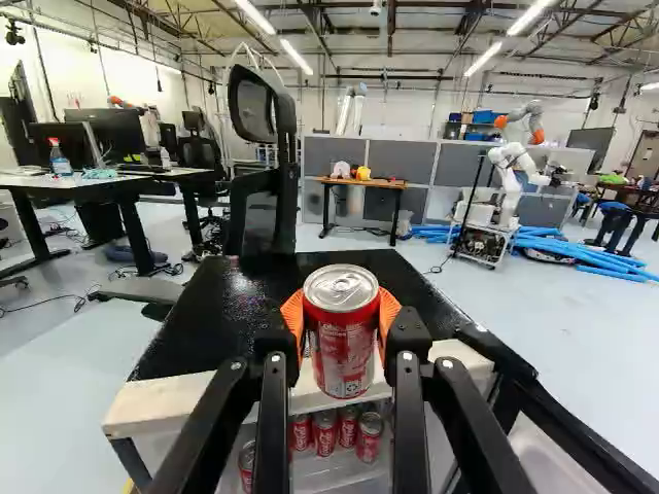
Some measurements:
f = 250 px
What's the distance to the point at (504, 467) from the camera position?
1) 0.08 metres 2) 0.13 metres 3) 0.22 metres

1

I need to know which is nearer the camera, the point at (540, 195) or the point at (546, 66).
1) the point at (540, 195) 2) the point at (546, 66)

1

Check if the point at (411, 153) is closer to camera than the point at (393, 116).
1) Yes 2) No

1

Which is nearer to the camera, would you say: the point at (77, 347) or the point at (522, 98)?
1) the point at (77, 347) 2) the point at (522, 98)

1

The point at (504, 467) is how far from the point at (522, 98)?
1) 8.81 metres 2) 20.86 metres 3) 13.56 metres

1

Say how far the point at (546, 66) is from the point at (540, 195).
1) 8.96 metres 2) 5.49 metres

2

